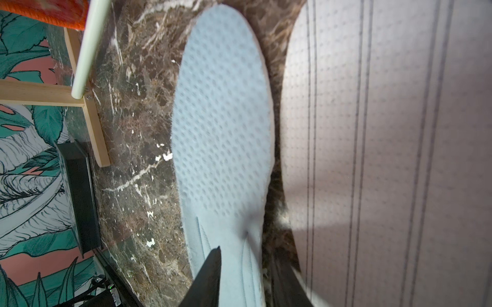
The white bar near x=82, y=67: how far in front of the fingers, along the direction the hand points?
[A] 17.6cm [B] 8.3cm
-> [A]
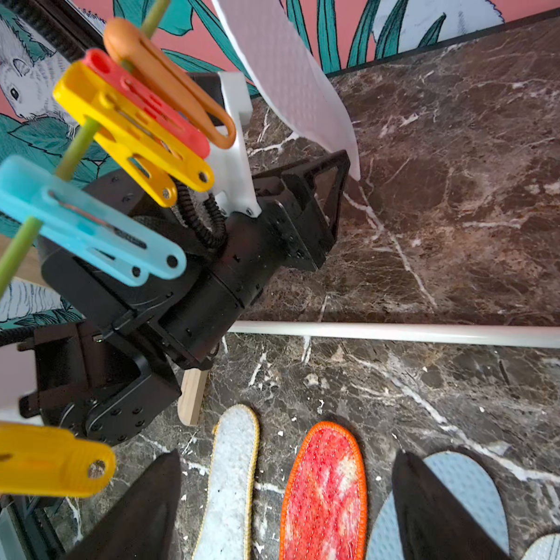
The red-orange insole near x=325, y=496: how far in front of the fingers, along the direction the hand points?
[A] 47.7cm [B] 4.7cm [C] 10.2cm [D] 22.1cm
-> [C]
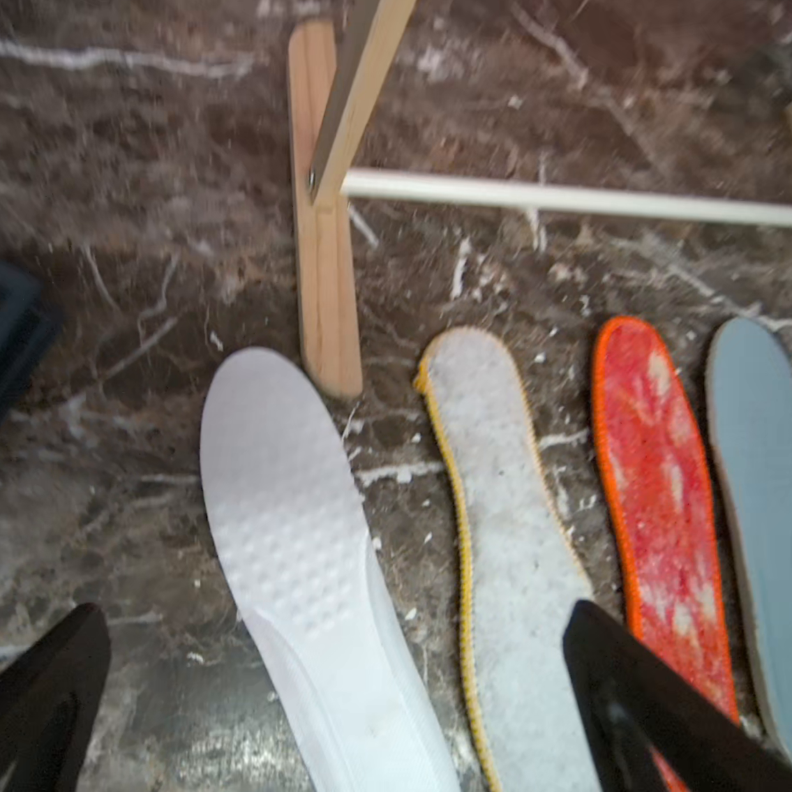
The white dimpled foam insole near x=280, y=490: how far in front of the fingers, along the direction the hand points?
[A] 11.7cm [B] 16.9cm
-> [A]
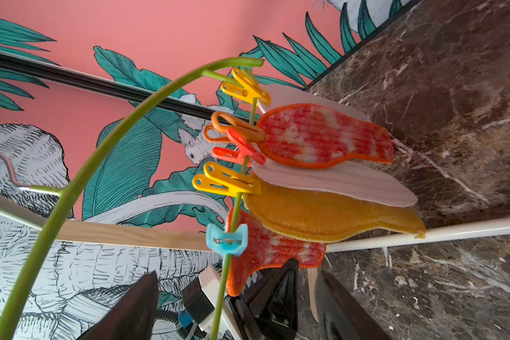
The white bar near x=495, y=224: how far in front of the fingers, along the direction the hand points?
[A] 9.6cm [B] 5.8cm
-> [A]
